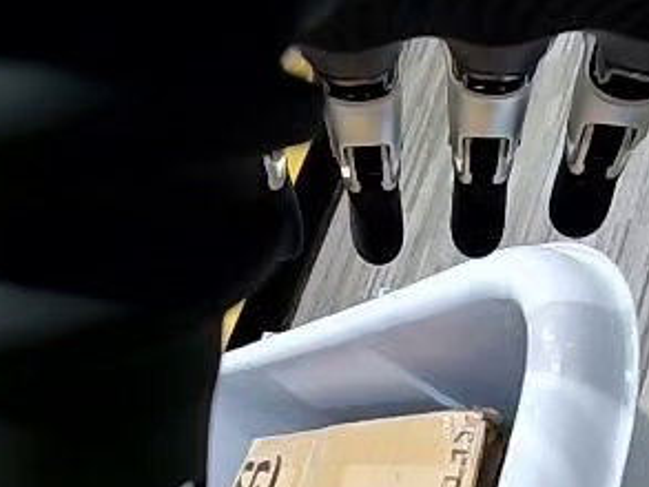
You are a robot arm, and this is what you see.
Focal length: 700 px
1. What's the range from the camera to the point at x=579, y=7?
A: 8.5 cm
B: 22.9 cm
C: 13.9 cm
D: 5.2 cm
A: 8.5 cm
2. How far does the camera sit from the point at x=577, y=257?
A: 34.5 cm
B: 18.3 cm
B: 18.3 cm
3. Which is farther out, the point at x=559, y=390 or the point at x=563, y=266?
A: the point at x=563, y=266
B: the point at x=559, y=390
A: the point at x=563, y=266
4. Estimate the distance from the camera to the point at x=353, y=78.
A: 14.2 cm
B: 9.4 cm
A: 14.2 cm
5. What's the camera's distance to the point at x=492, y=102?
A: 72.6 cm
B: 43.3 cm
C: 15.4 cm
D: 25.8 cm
C: 15.4 cm
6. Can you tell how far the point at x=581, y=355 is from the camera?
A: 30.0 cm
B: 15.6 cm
B: 15.6 cm
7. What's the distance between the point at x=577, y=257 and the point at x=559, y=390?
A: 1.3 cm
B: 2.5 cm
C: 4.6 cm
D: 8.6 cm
C: 4.6 cm
